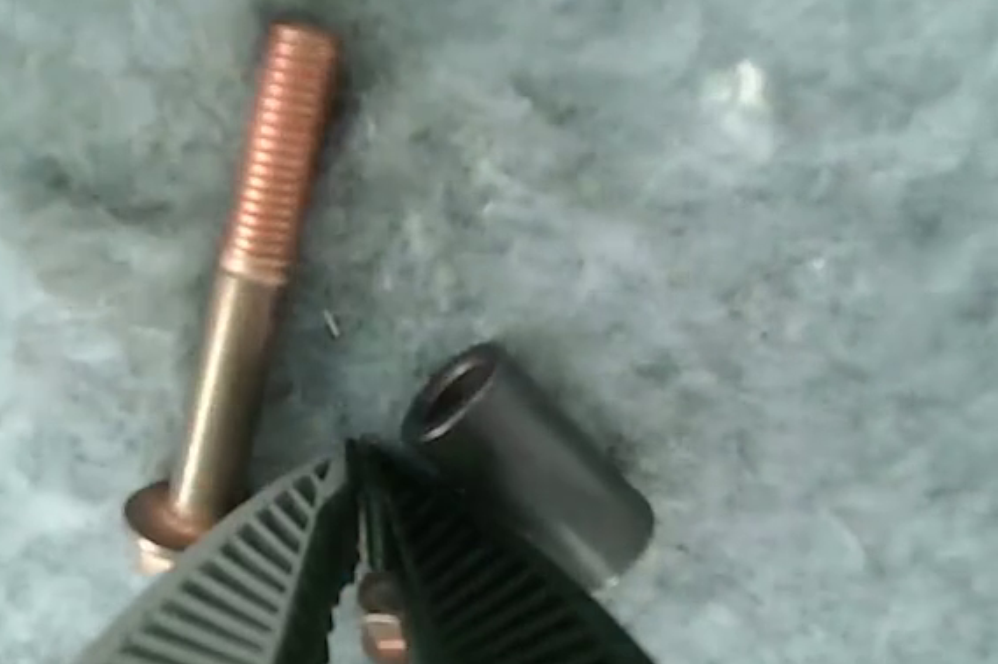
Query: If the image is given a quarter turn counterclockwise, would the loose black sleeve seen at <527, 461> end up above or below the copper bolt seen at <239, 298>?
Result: above
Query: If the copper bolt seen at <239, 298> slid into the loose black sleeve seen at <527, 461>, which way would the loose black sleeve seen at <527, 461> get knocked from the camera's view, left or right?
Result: right
